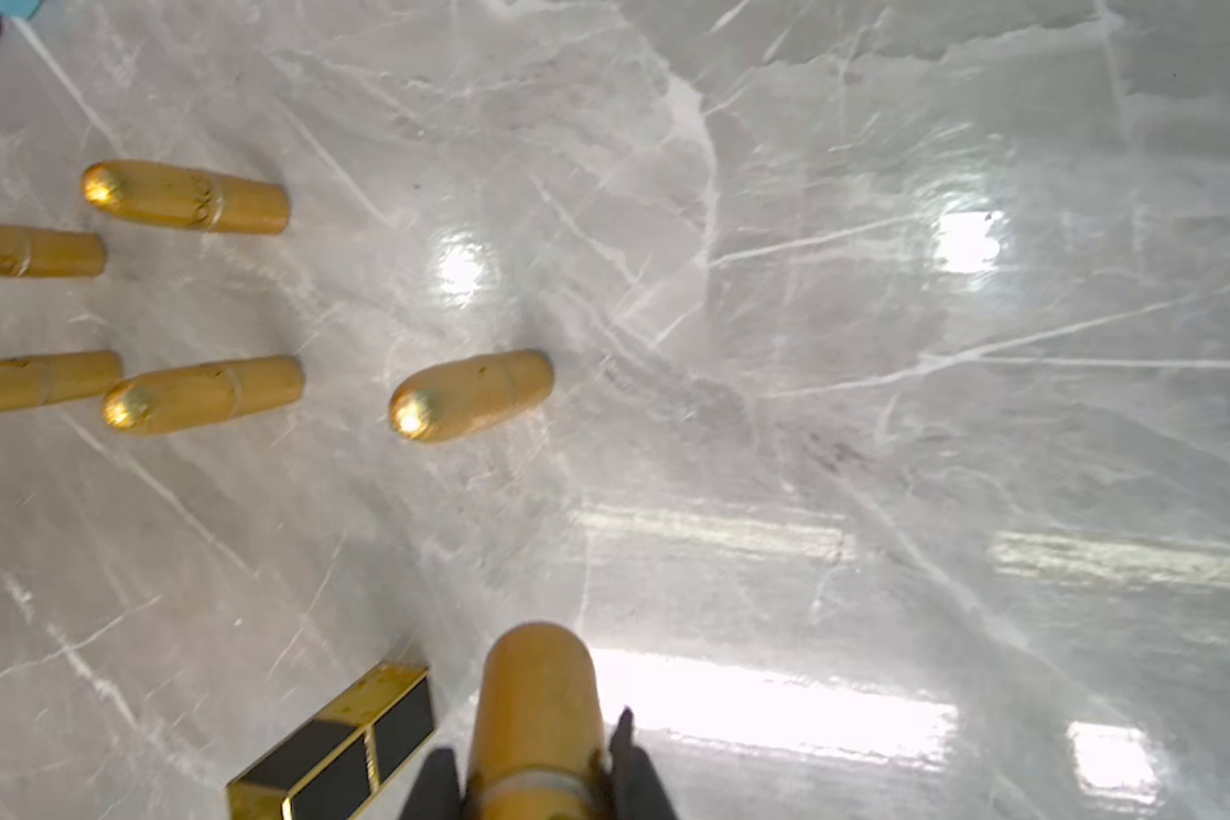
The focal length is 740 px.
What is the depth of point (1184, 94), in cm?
17.1
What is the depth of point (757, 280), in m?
0.213
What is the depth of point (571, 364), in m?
0.239
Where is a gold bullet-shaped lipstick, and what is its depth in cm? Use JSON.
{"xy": [536, 795], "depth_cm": 8.2}
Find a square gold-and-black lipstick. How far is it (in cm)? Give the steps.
Position in the image: (332, 784)
Opposite edges: (294, 731), (369, 801)
Size in pixels = sqrt((369 - 294)^2 + (801 - 731)^2) = 103 px
Real size ≈ 3.1 cm
Distance = focal length * real size / size in pixels = 740 * 3.1 / 103 = 22.3 cm
